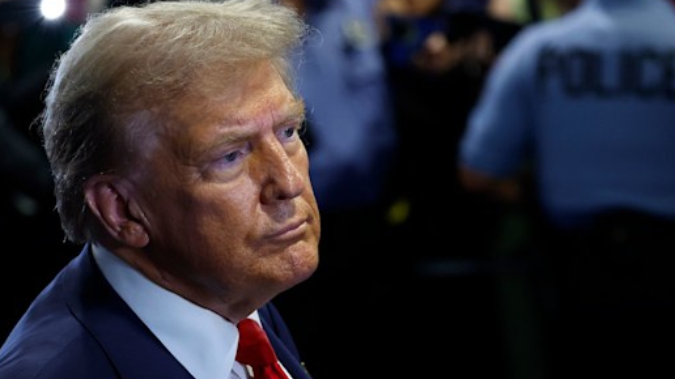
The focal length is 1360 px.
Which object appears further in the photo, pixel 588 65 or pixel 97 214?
pixel 588 65

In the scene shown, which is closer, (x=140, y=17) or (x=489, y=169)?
(x=140, y=17)

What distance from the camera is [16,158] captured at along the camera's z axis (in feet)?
12.5

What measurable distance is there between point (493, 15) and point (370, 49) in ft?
1.66

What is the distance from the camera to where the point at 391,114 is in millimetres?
4354

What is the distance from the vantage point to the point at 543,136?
3.82m

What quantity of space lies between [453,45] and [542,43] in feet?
2.40

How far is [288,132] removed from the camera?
1.90m

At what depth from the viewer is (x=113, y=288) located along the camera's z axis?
1843 millimetres

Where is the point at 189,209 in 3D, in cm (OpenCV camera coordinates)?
(-20, 3, 181)

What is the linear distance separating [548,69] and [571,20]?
150 mm

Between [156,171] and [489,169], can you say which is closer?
[156,171]

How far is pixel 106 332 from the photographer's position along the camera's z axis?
177 centimetres

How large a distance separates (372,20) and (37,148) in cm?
113

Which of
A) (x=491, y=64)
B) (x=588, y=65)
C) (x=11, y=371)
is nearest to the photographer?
(x=11, y=371)

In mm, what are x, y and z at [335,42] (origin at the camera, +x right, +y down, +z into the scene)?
(-6, -451, 4180)

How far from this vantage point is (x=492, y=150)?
3.94 meters

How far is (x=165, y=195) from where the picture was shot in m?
1.81

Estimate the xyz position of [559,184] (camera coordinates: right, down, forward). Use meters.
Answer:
(0.62, -0.01, 3.82)

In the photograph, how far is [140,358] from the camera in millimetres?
1767

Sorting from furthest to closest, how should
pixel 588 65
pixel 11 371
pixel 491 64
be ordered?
pixel 491 64, pixel 588 65, pixel 11 371

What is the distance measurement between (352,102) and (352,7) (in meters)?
0.31

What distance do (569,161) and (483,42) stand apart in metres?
0.81
